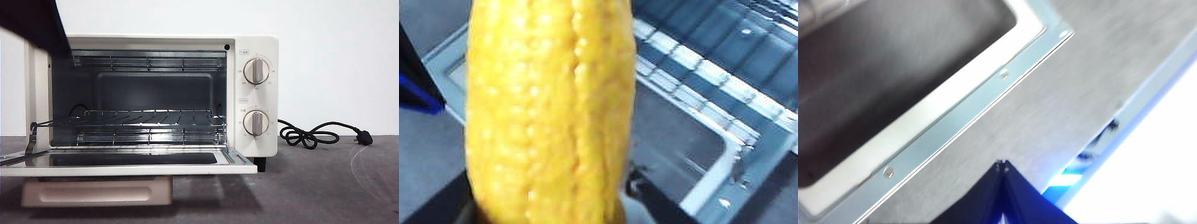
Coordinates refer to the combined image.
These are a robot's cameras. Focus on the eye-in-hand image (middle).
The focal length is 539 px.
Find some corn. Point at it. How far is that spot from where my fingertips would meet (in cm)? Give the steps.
Where the fingertips would meet: pixel (551, 178), depth ≈ 13.4 cm
Corn: pixel (545, 102), depth ≈ 9.8 cm
Forward = object depth − fingertip depth = 9.8 − 13.4 = -3.6 cm
Right of the fingertips ≈ -0.1 cm
Down from the fingertips ≈ -2.1 cm
Straight-line distance = √(forward² + right² + down²) = √((-3.6)² + (-0.1)² + (-2.1)²) = 4.2 cm
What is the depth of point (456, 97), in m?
0.477
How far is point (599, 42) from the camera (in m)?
0.100
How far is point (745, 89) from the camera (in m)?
0.440
